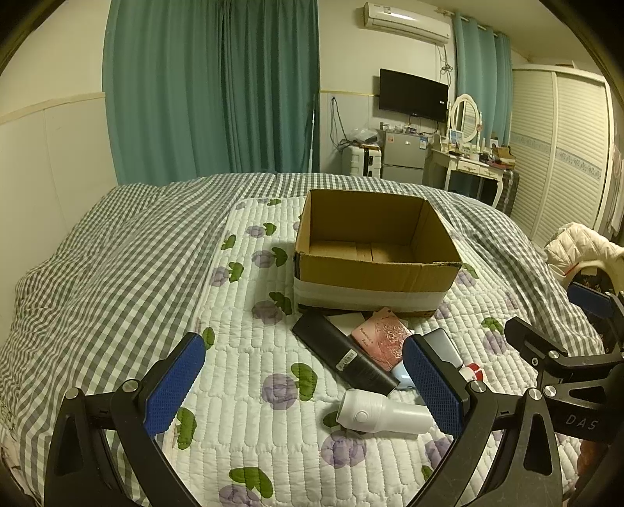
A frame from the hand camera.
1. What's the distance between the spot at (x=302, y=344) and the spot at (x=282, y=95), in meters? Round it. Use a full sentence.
The Euclidean distance from the spot at (x=302, y=344) to the spot at (x=282, y=95) measures 2.38 m.
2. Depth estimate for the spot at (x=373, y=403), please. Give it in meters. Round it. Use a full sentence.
The distance from the camera to the spot at (x=373, y=403) is 0.20 m.
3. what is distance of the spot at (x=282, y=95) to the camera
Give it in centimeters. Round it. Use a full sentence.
From the viewpoint of this photo, the spot at (x=282, y=95) is 189 cm away.
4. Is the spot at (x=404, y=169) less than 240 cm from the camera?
yes
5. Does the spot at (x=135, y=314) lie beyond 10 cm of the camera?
yes
